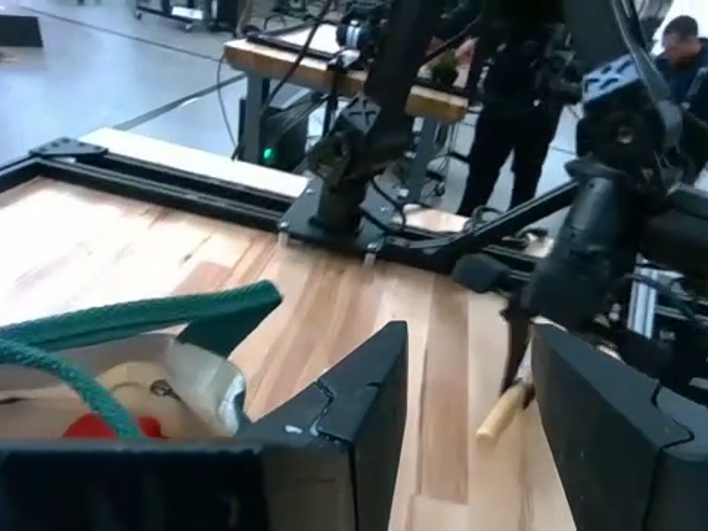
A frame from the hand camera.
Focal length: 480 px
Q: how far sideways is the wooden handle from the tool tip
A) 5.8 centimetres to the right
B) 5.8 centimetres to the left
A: A) 5.8 centimetres to the right
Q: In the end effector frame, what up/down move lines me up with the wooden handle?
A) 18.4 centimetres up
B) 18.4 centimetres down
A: B) 18.4 centimetres down
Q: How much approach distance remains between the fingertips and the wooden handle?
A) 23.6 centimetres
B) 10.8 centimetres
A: A) 23.6 centimetres
